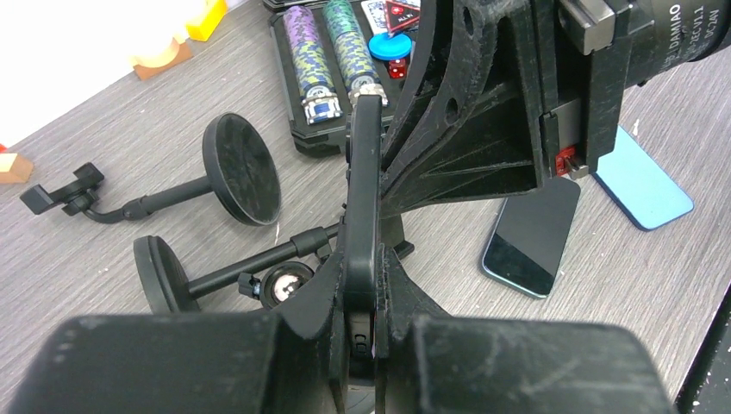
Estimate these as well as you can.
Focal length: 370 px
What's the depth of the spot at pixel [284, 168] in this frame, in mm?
432 mm.
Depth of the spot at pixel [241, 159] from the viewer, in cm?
36 cm.
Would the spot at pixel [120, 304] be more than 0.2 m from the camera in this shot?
Yes.
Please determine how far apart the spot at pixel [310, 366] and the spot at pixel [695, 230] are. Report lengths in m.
0.50 m.
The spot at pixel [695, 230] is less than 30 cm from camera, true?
No.
